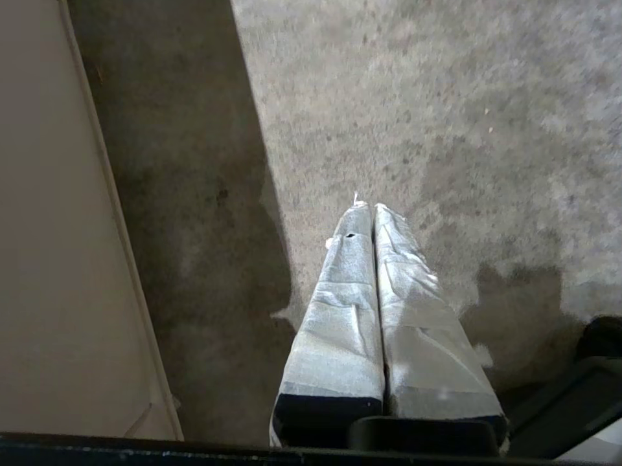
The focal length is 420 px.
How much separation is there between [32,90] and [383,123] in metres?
0.365

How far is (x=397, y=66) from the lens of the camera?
1.706ft

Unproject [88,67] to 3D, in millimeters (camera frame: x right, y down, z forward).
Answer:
(-282, -210, 549)

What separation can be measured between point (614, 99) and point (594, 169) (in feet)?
0.288

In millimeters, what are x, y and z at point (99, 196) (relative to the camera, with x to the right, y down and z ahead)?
(-183, -32, 373)

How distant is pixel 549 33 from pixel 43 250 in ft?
1.889

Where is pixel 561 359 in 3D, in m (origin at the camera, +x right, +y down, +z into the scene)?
(0.330, 0.167, 0.532)

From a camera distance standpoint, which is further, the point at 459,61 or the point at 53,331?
the point at 459,61

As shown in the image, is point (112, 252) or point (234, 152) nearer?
point (112, 252)

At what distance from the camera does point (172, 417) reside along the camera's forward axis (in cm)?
42.3

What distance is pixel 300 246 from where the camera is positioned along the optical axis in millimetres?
546

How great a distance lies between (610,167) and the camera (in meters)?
0.507

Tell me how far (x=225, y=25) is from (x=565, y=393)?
0.546 m

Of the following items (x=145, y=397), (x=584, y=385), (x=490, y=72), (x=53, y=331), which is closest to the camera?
(x=53, y=331)

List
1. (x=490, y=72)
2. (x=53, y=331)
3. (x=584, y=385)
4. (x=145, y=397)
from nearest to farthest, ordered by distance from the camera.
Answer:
(x=53, y=331) < (x=584, y=385) < (x=145, y=397) < (x=490, y=72)

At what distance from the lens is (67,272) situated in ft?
0.975

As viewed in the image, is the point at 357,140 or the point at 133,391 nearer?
the point at 133,391

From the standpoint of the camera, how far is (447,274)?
1.752 ft

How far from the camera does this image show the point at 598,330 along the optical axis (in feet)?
1.602

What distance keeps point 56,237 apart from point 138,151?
11.17 inches

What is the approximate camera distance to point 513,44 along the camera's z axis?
0.506m

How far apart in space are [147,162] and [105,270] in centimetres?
23.8

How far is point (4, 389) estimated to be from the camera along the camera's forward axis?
0.726 feet
